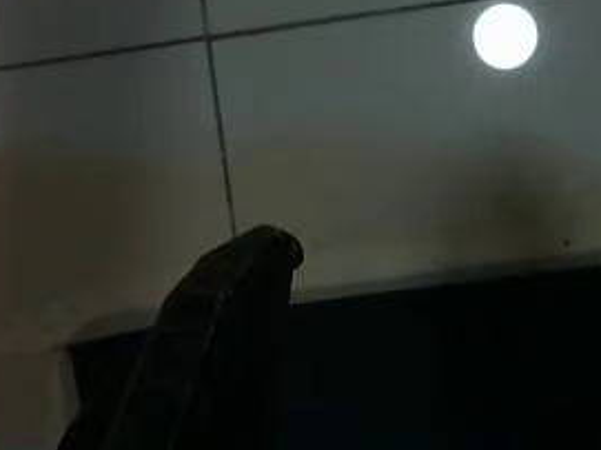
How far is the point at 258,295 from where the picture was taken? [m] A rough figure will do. I'd say 0.10m.
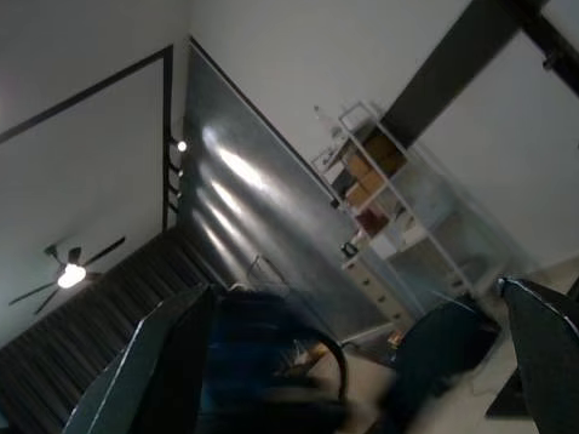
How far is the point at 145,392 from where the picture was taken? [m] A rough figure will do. I'd say 0.07m.
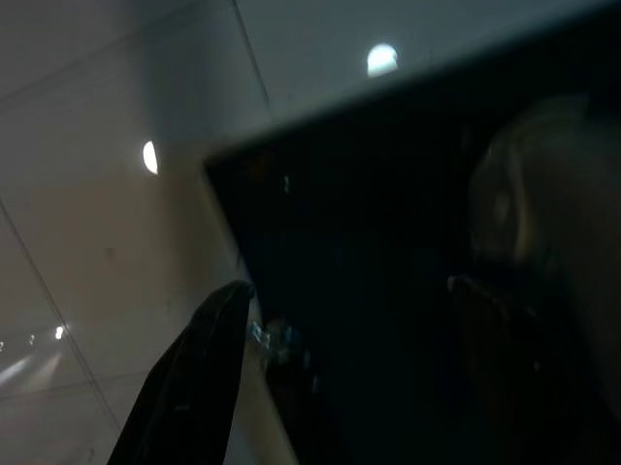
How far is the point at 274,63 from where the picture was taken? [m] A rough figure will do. I'd say 0.61m.
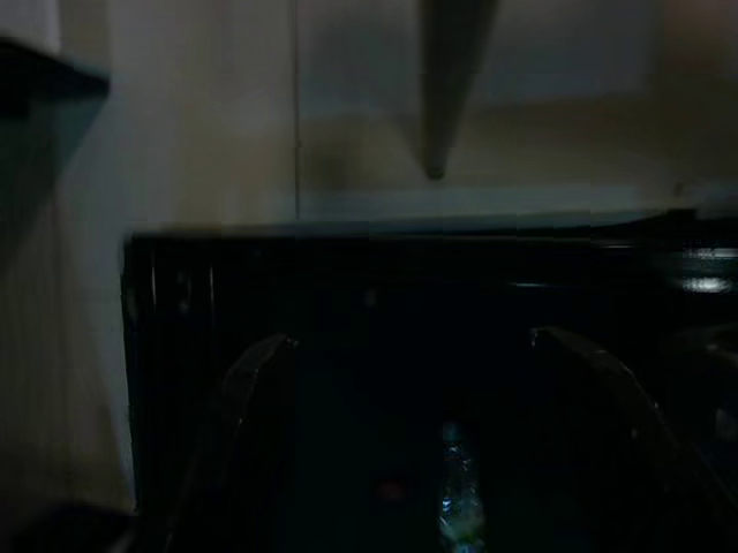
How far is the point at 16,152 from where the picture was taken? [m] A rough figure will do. I'd say 0.91m.
